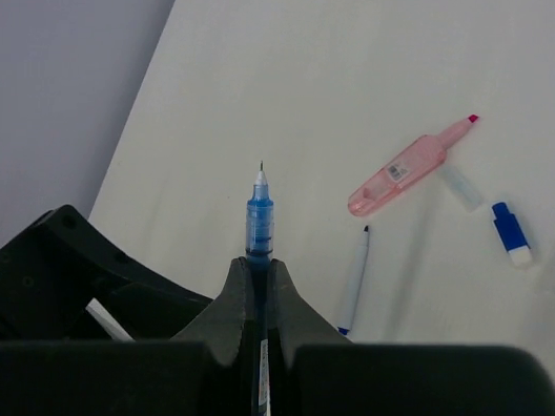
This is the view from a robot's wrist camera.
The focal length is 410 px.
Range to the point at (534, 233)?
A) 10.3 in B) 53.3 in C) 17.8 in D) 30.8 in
A)
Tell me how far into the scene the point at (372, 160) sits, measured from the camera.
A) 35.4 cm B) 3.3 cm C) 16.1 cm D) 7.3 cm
A)
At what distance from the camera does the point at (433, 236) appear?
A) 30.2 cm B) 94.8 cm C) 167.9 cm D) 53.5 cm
A)
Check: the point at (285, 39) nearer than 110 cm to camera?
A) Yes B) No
A)
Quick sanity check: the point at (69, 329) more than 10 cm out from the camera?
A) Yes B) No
A)
